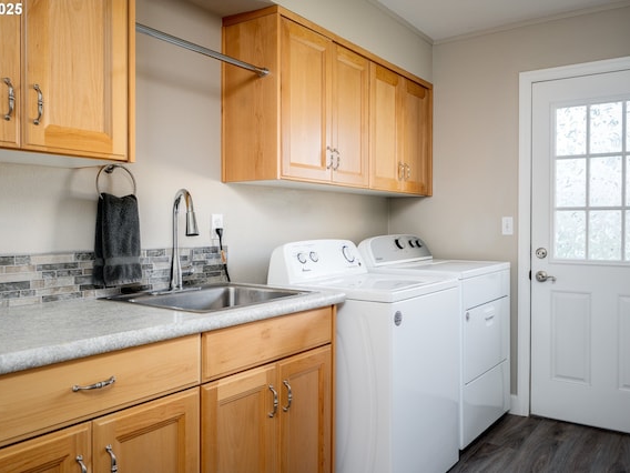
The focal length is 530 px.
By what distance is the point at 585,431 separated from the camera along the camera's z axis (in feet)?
9.91

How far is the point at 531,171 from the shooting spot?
3264 millimetres

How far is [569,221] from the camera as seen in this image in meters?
3.14

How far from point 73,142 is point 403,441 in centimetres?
163

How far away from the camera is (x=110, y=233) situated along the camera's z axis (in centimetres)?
190

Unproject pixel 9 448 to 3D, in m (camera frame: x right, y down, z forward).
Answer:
(-0.64, 0.45, 1.14)

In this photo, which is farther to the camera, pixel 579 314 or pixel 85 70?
pixel 579 314

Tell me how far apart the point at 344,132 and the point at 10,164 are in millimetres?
1517

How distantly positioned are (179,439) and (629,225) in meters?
2.66

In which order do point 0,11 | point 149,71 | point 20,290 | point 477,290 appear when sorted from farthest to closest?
point 477,290, point 149,71, point 20,290, point 0,11

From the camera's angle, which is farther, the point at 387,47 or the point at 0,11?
the point at 387,47

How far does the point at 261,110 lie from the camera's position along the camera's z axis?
7.66 ft

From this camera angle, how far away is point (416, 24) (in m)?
3.27

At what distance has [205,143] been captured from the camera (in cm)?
239

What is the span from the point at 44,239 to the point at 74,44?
66 cm

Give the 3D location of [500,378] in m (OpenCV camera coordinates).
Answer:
(1.10, 0.84, 3.14)

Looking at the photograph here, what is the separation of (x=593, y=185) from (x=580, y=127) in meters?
0.36

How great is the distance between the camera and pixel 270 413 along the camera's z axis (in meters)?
1.80

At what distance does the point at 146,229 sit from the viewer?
2.14 metres

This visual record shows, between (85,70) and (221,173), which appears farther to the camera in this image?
(221,173)

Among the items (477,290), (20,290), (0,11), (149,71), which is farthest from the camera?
(477,290)

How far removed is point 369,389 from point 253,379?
0.59 metres

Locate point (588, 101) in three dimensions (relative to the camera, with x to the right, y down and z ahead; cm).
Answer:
(160, -79, 308)
